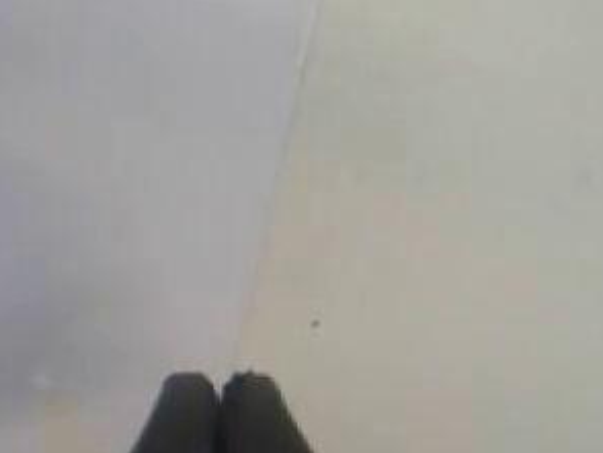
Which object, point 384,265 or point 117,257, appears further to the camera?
point 384,265

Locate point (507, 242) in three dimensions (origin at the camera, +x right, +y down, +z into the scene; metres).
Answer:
(0.035, 0.003, 0.180)

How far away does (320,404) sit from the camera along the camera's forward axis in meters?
0.159

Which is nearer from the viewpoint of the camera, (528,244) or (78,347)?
(78,347)

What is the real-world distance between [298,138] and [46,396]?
55 mm

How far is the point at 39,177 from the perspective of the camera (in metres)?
0.137

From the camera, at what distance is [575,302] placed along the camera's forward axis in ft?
0.615

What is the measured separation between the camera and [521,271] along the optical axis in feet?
0.595

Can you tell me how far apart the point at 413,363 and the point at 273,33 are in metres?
0.058

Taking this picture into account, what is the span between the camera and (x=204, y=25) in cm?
15.1

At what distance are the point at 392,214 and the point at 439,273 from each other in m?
0.014

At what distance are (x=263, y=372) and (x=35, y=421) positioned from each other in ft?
0.117

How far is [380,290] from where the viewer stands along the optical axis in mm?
166

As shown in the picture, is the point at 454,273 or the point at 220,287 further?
the point at 454,273

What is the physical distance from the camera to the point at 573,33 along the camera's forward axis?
7.46 inches

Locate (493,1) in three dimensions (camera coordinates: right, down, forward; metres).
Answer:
(0.033, -0.040, 0.180)

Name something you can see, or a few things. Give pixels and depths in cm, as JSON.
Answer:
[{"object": "tabletop", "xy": [517, 249], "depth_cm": 18.1}]

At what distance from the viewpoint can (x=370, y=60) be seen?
0.546 ft
